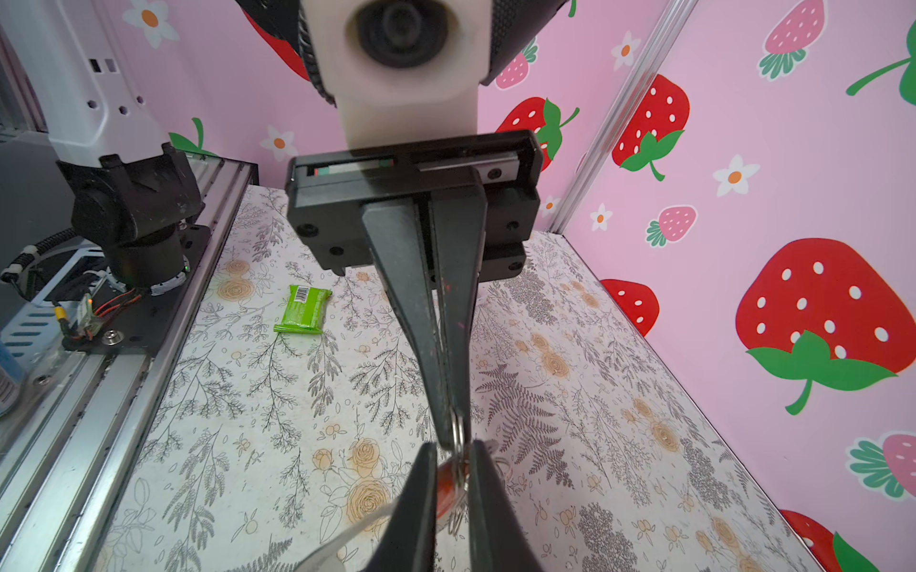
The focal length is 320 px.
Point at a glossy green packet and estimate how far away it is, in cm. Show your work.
Position in the image: (302, 309)
Opposite edges: (297, 333), (308, 287)
Span in the image = √((308 − 297)² + (333 − 287)²) = 47 px
True span ≈ 6.2 cm
Depth = focal length × true span / span in the image = 320 × 6.2 / 47 = 42.2 cm
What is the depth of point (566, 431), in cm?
41.1
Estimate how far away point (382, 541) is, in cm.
6.2
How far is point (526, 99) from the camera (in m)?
0.670
